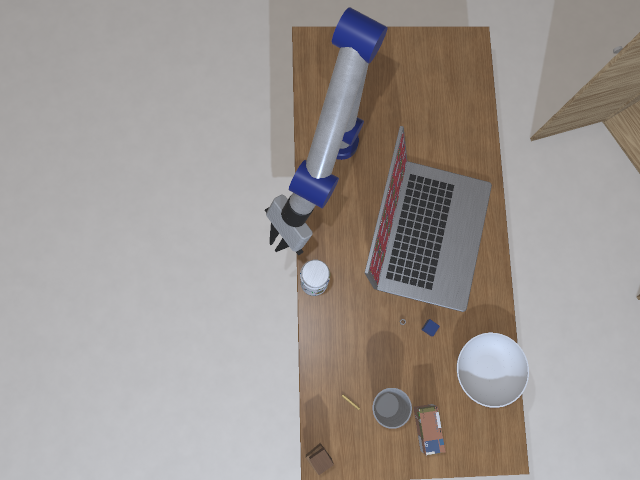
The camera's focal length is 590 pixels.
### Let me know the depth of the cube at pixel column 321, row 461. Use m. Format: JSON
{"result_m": 1.24}

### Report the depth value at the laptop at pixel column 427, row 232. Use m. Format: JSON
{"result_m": 1.41}

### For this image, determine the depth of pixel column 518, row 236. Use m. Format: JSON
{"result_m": 2.26}

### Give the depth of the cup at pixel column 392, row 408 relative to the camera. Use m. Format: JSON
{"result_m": 1.34}

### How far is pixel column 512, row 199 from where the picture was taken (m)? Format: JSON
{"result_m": 2.29}

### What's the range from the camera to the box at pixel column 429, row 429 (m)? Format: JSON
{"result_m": 1.27}

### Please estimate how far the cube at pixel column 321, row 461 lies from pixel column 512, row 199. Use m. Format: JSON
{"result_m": 1.43}

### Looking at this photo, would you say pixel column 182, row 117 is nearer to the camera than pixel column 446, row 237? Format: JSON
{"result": false}

